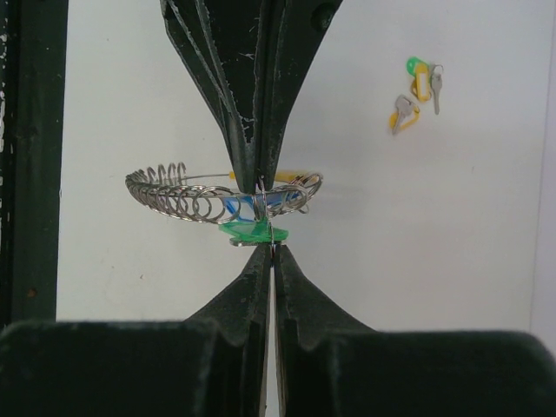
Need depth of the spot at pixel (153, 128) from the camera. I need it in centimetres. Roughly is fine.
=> roughly 34 centimetres
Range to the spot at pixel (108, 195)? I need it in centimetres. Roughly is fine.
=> roughly 33 centimetres
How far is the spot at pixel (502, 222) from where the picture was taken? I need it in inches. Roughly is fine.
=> roughly 23 inches
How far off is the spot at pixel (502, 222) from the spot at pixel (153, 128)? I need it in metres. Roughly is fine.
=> roughly 0.53 metres
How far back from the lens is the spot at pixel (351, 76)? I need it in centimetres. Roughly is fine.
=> roughly 44 centimetres
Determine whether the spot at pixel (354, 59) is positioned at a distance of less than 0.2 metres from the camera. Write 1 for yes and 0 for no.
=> 0
